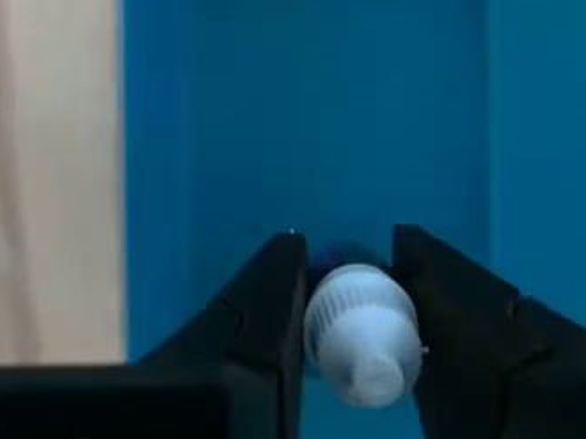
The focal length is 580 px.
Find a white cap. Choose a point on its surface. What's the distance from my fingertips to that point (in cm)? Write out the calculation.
Where the fingertips would meet: pixel (348, 246), depth ≈ 10.9 cm
White cap: pixel (359, 329), depth ≈ 8.0 cm
Forward = object depth - fingertip depth = 8.0 - 10.9 = -2.9 cm
Right of the fingertips ≈ -0.1 cm
Down from the fingertips ≈ 0.7 cm
Total distance = √(forward² + right² + down²) = √((-2.9)² + (-0.1)² + 0.7²) = 3.0 cm
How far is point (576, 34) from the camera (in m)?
0.206
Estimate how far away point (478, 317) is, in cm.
6.9
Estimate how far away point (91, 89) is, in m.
0.188
